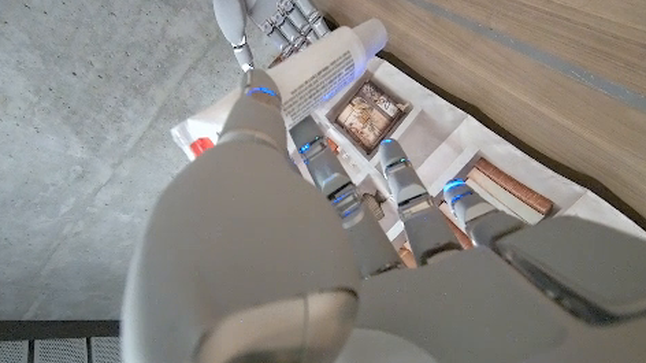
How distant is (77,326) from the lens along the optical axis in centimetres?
128.1

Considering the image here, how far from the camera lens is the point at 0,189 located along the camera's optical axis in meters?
0.843

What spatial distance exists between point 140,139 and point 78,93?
202 mm

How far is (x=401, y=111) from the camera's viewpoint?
2.169ft

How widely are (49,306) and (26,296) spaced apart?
0.107 m

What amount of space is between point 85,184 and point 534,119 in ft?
3.954

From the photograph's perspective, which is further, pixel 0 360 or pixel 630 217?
pixel 0 360

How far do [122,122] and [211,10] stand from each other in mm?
415

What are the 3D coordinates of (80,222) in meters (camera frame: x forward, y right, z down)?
(1.037, -0.864, 0.135)

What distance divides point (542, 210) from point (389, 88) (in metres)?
0.367

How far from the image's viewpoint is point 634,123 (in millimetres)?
310

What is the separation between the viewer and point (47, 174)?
0.887m

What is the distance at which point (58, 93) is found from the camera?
2.586 ft

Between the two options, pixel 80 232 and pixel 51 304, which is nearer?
pixel 80 232

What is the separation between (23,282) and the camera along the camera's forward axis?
1.055 m

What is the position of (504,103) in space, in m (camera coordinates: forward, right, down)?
(0.482, 0.277, -0.109)

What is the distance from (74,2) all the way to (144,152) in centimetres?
43.3

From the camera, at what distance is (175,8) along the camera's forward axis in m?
0.823

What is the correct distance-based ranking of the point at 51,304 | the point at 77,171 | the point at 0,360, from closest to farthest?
the point at 77,171 < the point at 0,360 < the point at 51,304

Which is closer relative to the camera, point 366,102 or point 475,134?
point 475,134

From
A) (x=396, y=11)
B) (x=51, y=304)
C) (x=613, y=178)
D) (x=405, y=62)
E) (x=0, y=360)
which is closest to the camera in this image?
(x=613, y=178)

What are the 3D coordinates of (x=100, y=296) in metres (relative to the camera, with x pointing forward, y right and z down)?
(1.297, -0.995, 0.473)

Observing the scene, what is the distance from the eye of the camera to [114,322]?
140.8 centimetres
